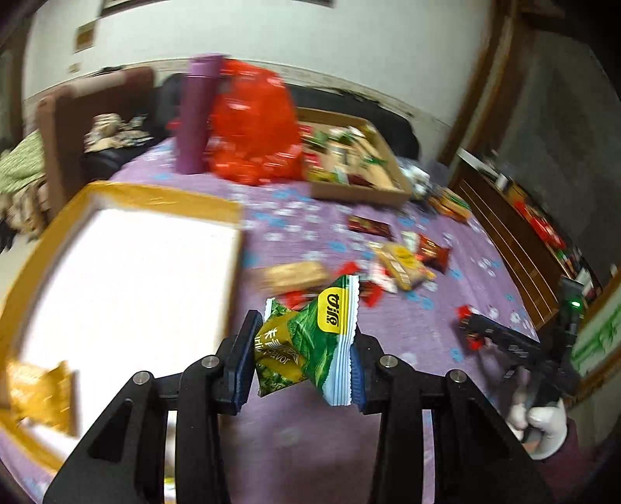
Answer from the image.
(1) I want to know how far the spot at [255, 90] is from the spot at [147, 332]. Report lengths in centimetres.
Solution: 38.3 centimetres.
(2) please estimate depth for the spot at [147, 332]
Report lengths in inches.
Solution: 6.9 inches.
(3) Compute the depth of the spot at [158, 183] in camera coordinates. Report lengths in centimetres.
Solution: 33.3 centimetres.
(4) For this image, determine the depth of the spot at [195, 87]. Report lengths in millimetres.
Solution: 286 millimetres.
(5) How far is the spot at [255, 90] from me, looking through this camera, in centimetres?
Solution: 32.9 centimetres.
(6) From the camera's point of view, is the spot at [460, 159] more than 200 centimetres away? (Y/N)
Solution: N.
